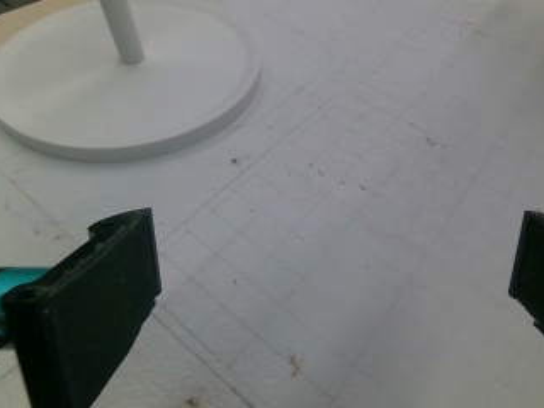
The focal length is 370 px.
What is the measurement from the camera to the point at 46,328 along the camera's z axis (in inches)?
2.27

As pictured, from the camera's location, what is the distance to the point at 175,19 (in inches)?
13.58

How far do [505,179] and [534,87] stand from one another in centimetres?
12.9

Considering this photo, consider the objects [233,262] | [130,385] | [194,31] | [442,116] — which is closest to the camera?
[130,385]

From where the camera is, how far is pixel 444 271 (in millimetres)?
208

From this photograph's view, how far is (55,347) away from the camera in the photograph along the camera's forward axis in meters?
0.059

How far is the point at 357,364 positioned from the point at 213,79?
0.751ft

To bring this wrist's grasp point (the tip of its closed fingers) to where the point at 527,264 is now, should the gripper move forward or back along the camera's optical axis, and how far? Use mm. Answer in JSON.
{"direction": "back", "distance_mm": 26}

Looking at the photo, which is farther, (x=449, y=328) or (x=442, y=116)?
(x=442, y=116)

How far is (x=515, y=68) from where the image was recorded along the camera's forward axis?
1.087 feet

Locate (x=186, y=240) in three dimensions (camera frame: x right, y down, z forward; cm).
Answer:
(-5.0, 2.1, 21.9)

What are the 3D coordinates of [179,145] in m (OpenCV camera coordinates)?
(-0.063, -0.040, 0.260)

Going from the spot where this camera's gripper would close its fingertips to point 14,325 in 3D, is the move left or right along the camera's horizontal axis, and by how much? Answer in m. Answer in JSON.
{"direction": "left", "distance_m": 0.056}

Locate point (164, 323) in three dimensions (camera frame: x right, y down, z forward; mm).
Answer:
(-54, 61, 190)

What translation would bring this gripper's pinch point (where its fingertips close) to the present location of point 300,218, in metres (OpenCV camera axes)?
(0.000, 0.002, 0.116)

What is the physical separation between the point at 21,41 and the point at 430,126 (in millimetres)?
341

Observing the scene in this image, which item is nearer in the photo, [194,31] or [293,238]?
[293,238]

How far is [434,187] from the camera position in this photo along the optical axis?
9.63 inches

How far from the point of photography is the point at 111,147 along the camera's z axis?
249 millimetres

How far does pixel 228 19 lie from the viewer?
348mm

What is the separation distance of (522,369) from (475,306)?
36 mm

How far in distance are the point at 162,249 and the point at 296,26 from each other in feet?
0.866

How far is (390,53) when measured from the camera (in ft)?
1.113

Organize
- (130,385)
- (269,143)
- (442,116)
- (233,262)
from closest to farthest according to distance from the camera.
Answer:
1. (130,385)
2. (233,262)
3. (269,143)
4. (442,116)

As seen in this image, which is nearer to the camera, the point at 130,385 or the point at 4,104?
the point at 130,385

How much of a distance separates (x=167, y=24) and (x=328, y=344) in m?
0.305

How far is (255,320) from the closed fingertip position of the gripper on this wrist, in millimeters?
98
